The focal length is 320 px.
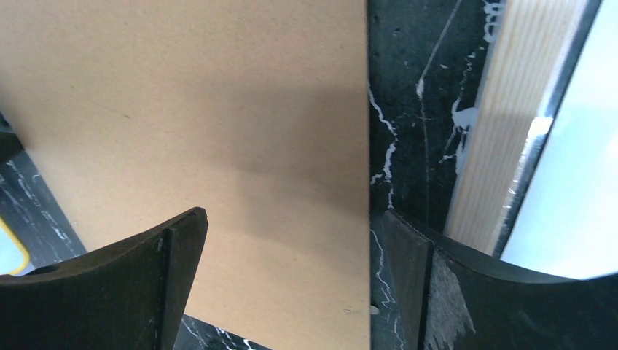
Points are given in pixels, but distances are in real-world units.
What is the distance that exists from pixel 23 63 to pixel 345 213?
9.55 inches

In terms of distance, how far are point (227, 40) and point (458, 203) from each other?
12.3 centimetres

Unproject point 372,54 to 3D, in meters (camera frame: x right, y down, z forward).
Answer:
(0.024, -0.047, 0.118)

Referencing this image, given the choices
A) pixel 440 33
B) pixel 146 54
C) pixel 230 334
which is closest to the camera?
pixel 440 33

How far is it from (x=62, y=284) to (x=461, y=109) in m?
0.126

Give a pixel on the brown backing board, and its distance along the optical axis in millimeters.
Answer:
(204, 109), 167 millimeters

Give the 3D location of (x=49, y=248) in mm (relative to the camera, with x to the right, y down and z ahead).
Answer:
(-333, 90, 400)

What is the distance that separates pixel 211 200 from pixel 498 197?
15.8 cm

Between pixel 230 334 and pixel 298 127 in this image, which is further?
pixel 230 334

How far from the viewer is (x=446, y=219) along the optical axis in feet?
0.458

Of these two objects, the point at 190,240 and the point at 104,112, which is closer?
the point at 190,240

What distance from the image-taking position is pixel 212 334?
313mm

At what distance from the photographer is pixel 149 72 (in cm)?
17.0

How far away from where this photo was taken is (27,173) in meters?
0.309

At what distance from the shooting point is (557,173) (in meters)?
0.112

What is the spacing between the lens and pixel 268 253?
20.5cm

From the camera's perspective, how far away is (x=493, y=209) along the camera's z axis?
5.05 inches

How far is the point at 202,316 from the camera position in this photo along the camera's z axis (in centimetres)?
29.8
